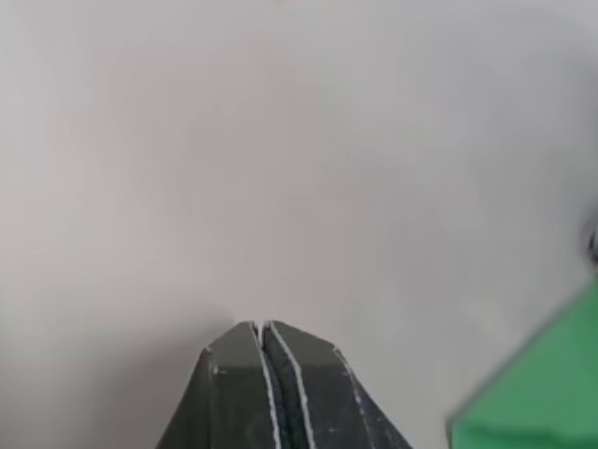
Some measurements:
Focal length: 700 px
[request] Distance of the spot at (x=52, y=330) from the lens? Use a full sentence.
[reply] The distance from the camera to the spot at (x=52, y=330) is 9.0 cm.
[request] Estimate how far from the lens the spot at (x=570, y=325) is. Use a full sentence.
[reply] From the viewpoint of this photo, the spot at (x=570, y=325) is 14.9 cm away.
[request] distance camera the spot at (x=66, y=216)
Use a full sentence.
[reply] The estimated depth of the spot at (x=66, y=216) from the camera is 10.4 cm.
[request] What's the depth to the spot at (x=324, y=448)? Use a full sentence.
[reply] The camera sees the spot at (x=324, y=448) at a depth of 6.6 cm.
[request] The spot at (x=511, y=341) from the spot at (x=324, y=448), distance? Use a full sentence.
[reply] Going straight from the spot at (x=511, y=341) to the spot at (x=324, y=448) covers 7.8 cm.
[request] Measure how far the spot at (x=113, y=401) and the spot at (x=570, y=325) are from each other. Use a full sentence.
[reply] The segment joining the spot at (x=113, y=401) and the spot at (x=570, y=325) has a length of 9.9 cm.
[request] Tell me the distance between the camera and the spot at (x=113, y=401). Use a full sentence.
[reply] Relative to the camera, the spot at (x=113, y=401) sits at a depth of 9.0 cm.
